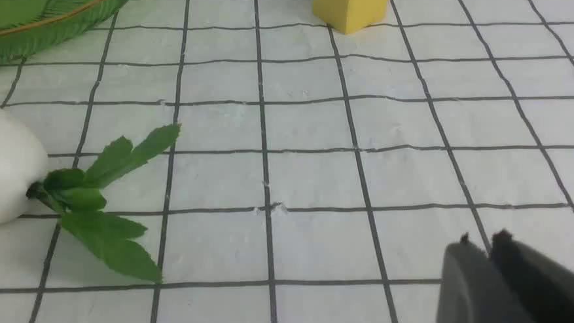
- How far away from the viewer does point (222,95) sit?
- Approximately 35.1cm.
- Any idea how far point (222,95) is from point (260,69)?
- Straight line: 3.4cm.
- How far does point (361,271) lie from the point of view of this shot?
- About 26.7cm from the camera.
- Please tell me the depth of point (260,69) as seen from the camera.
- About 37.1cm.
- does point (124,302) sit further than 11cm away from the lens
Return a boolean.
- true
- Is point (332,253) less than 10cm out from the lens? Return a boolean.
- false
